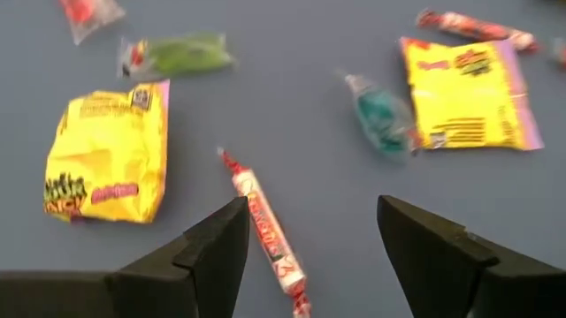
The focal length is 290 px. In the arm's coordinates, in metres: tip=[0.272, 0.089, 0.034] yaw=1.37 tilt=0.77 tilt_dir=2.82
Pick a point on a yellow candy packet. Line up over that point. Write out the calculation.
Yellow candy packet: at (107, 153)
Where the gripper would land: (294, 233)
Gap right in the image ≈ -0.095 m
Gap up in the image ≈ 0.034 m
Image right, in the arm's axes = (cos(yaw), sin(yaw)) = (cos(1.37), sin(1.37)) = (0.199, 0.980)
Image up, in the arm's axes = (-sin(yaw), cos(yaw)) = (-0.980, 0.199)
Move = gap right * image right + gap up * image up = -0.095 * (0.199, 0.980) + 0.034 * (-0.980, 0.199) = (-0.052, -0.086) m
New position = tip + move = (0.272, 0.089) + (-0.052, -0.086) = (0.220, 0.003) m
Length of the move = sqrt((-0.052)^2 + (-0.086)^2) = 0.100 m
Lined up already (within 0.02 m)? 0.100 >= 0.02, so no
